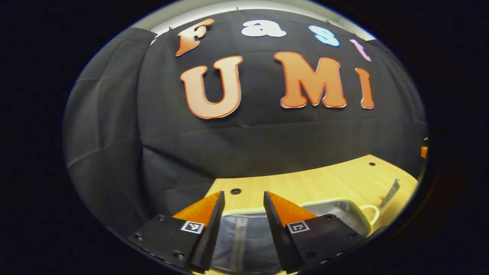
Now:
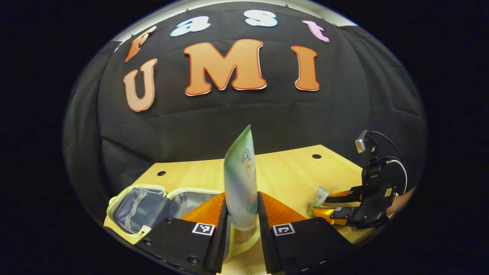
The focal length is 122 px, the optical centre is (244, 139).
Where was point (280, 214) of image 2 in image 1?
on the gripper
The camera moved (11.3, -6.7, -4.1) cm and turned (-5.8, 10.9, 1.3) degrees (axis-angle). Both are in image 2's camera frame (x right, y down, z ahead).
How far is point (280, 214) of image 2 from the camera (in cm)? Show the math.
Same point in image 1: it moves with the camera, so can't triangulate
Depth by eye ~ 8.6 cm
